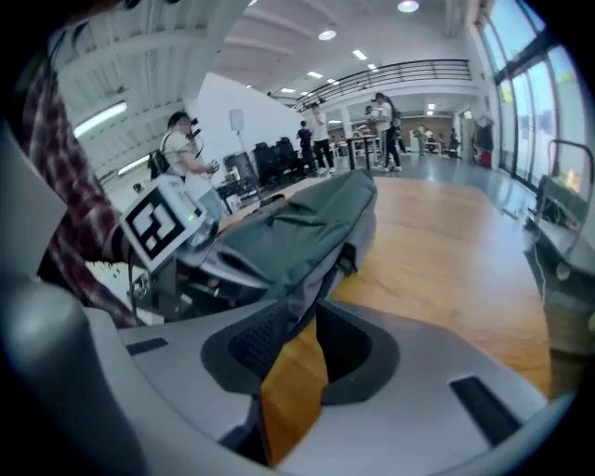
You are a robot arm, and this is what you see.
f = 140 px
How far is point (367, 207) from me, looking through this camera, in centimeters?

20.5 cm

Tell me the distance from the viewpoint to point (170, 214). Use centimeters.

10.5 cm

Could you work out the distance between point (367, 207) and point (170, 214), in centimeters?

25.0 cm

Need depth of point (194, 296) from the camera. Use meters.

0.131 m

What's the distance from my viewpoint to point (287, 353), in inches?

5.6 in

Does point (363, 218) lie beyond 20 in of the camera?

no

